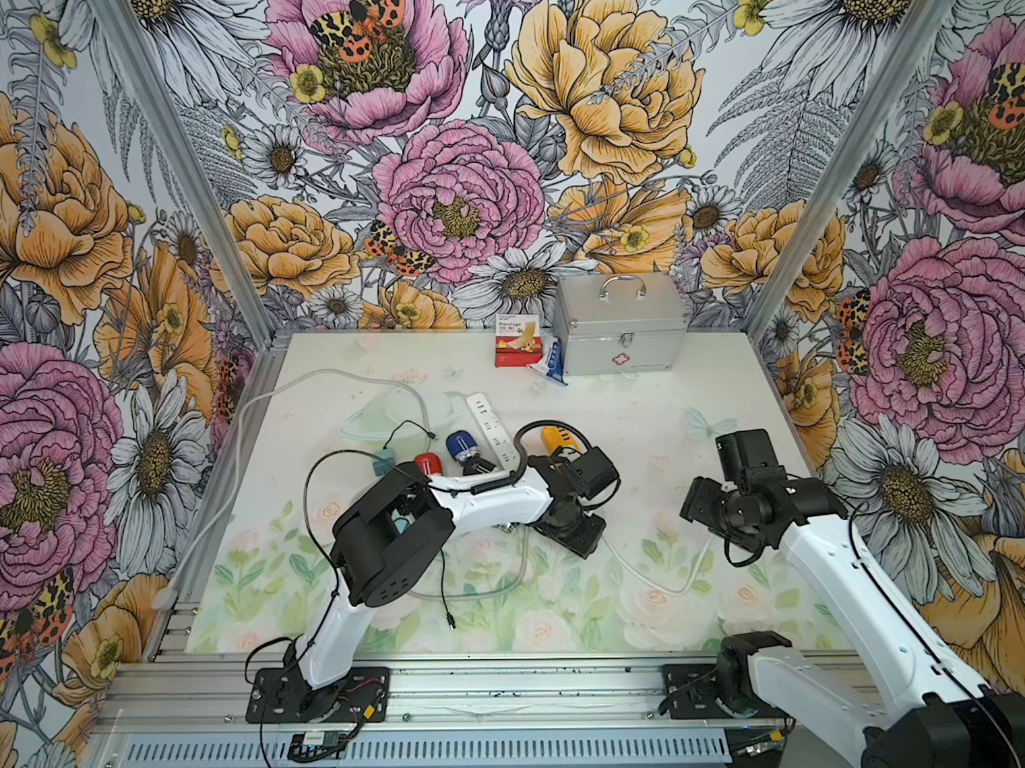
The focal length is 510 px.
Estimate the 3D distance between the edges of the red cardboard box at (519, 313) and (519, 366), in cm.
14.5
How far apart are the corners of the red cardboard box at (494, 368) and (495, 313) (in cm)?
14.1
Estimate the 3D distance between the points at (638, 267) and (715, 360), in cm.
28.6
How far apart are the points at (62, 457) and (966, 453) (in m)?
1.241
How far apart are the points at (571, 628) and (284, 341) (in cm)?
91.0
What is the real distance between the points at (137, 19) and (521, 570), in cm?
105.5
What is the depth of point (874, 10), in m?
0.777
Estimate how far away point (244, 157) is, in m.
0.942
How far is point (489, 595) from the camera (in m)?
0.850
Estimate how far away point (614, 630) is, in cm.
81.8
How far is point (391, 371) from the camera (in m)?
1.160
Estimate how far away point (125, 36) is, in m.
0.766
